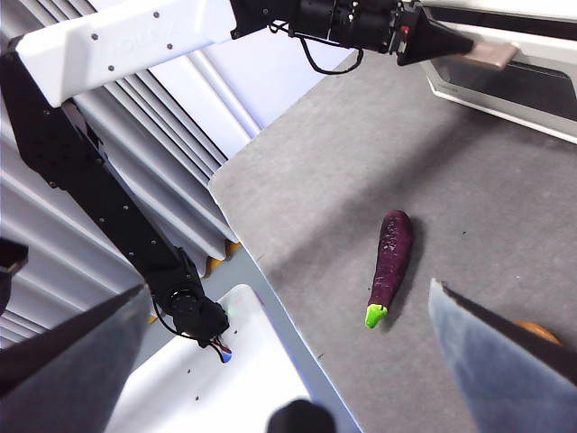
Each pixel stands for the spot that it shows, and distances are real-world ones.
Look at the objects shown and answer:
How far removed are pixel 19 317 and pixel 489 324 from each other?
6.042ft

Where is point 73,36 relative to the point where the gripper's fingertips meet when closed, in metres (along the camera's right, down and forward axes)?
(-0.193, -0.181, 0.220)

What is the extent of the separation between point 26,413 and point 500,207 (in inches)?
21.57

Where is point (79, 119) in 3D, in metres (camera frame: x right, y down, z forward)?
(-0.220, -0.098, 0.417)

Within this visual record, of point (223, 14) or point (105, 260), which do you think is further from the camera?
point (105, 260)

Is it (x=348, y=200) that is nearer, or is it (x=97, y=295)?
(x=348, y=200)

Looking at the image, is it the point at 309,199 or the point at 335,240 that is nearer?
the point at 335,240

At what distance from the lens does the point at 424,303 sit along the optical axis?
19.67 inches

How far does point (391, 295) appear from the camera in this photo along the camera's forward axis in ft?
1.656

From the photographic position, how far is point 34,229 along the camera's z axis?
143.3cm

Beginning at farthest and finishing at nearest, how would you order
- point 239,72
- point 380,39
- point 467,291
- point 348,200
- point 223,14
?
point 239,72 → point 348,200 → point 467,291 → point 380,39 → point 223,14

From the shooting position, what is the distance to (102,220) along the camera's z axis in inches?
18.70

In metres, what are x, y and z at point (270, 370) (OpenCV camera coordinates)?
(-0.034, 0.211, 0.555)

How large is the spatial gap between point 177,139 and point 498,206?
1.219 m

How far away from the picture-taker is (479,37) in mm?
458

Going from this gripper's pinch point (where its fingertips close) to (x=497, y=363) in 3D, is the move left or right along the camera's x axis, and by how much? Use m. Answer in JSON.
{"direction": "right", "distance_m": 0.049}

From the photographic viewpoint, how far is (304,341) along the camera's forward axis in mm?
552

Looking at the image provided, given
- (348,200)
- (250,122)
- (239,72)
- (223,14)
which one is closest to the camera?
(223,14)

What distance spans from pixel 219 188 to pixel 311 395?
0.501 metres

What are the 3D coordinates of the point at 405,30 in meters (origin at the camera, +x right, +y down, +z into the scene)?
(0.112, -0.190, 0.419)

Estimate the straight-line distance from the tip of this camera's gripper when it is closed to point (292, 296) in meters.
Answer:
0.484

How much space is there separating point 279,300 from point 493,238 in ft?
1.013

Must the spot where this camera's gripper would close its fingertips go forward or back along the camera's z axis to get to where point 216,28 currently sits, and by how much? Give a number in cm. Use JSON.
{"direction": "forward", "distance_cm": 25.1}

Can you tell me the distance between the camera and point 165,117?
1.434 m

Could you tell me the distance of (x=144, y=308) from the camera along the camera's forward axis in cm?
12.0

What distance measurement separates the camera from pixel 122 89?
134.6 cm

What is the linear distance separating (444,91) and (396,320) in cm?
37.7
